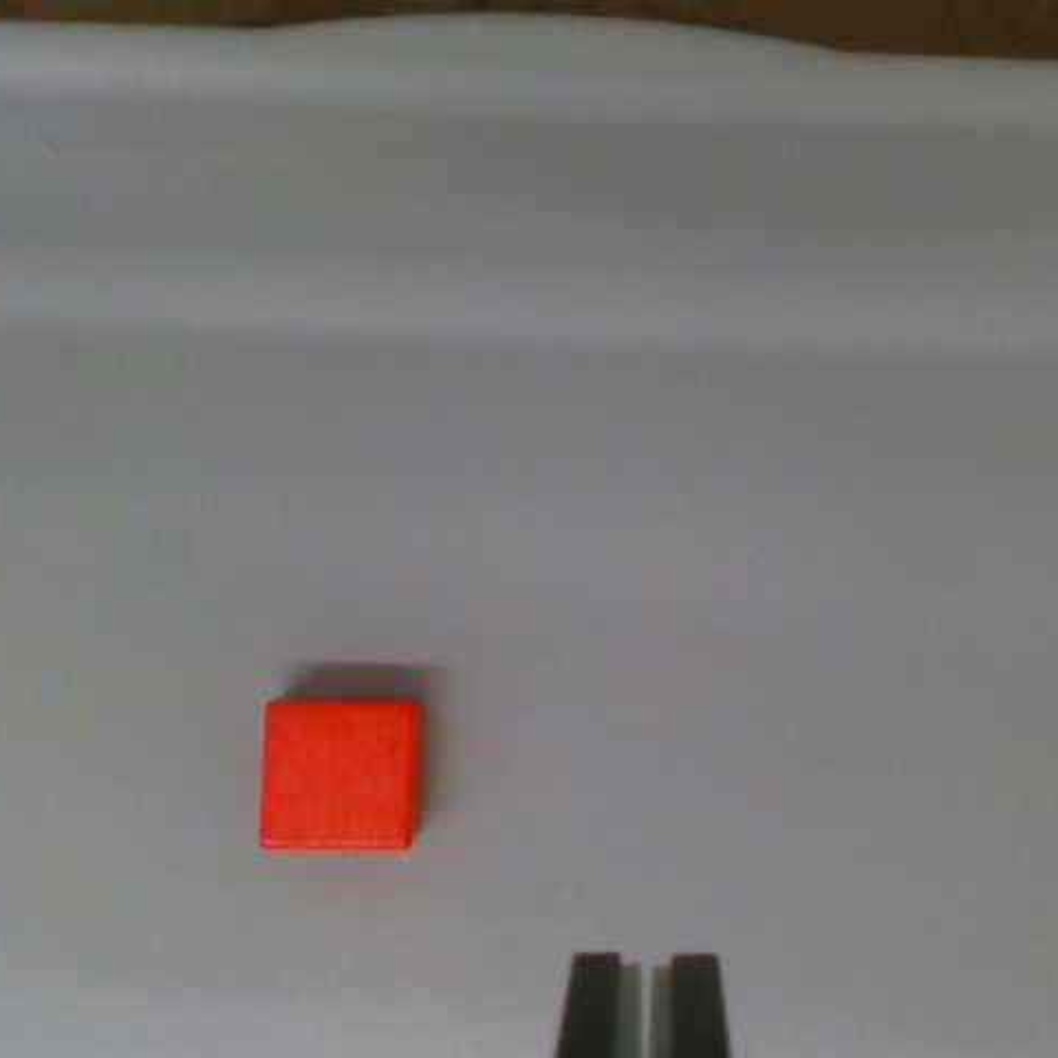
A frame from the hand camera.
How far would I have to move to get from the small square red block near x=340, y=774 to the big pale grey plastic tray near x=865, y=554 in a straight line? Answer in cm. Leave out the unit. 17.8
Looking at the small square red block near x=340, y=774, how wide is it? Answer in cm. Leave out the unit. 4.7
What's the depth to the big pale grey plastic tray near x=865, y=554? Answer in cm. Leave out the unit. 43.6
